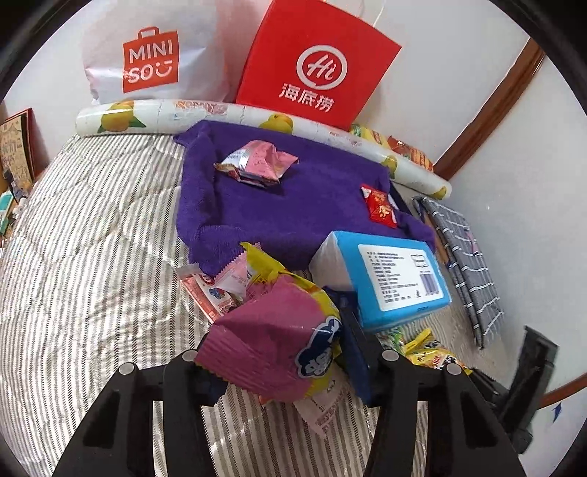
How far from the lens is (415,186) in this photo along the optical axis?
47.7cm

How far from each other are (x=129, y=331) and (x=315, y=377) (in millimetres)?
141

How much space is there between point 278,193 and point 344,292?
0.157m

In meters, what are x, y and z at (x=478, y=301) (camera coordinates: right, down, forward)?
(0.343, 0.084, 0.297)

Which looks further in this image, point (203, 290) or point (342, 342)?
point (203, 290)

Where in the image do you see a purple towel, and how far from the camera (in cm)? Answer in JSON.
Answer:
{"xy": [294, 213], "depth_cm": 26.5}

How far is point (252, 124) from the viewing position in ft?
0.953

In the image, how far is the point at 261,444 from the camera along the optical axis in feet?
0.412

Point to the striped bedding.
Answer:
(92,257)

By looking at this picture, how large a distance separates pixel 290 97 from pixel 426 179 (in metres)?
0.381

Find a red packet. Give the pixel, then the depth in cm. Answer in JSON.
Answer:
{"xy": [380, 207], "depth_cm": 32.4}

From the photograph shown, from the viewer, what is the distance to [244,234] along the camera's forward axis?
18.1cm

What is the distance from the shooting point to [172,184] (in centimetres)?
22.8

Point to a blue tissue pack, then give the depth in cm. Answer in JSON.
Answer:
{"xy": [389, 279], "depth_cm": 18.5}

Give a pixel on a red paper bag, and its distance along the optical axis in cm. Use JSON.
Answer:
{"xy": [316, 62], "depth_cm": 25.9}

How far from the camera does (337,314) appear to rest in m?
0.105

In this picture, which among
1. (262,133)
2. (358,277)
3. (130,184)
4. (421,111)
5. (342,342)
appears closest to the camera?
(342,342)

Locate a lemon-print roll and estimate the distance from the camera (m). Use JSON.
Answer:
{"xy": [154, 114], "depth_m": 0.227}

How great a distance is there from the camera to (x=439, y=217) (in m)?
0.384

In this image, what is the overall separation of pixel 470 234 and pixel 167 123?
0.698 m

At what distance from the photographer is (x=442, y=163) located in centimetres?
61.3

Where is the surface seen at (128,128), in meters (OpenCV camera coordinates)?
(-0.235, -0.184, 0.225)
